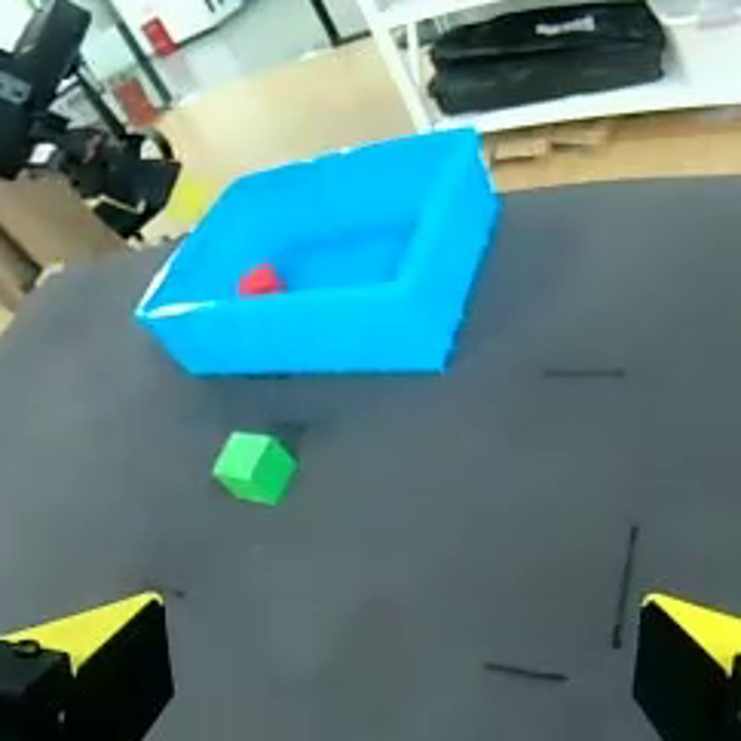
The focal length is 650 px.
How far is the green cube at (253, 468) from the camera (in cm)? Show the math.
Actual size ≈ 4.9 cm
Opposite edges: (212, 468), (295, 468)
Apparent size = 295 − 212 = 83 px
Distance from the camera = focal length × actual size ÷ apparent size = 650 × 4.9 ÷ 83 = 38.4 cm
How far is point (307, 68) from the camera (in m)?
3.335
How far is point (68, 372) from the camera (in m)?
0.577
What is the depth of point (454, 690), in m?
0.258
